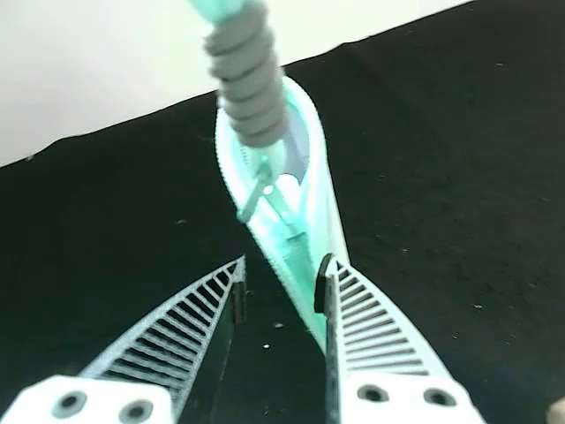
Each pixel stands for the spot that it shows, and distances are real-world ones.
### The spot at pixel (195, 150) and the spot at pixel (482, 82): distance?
about 35.1 cm

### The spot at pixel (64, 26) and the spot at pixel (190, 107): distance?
about 15.6 cm

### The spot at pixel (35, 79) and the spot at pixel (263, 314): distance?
about 38.7 cm

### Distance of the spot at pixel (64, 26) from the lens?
about 43.9 cm

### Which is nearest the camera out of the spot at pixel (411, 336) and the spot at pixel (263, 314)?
the spot at pixel (411, 336)

